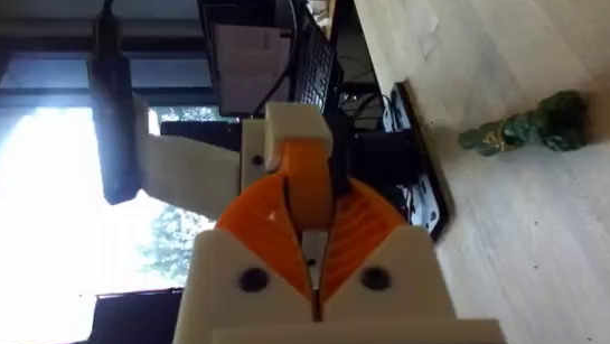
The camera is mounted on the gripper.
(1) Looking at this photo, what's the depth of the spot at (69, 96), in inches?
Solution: It's about 134.0 inches away.
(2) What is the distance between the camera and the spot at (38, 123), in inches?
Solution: I'd say 126.9 inches.
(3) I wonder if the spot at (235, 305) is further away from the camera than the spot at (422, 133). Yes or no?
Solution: no
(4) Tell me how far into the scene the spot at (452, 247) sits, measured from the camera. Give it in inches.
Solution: 15.6 inches, roughly.
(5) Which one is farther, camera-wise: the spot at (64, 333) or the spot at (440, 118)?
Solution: Probably the spot at (64, 333).
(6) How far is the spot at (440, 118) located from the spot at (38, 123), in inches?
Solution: roughly 141.6 inches
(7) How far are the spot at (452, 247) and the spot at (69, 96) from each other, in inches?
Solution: Straight line: 146.8 inches.
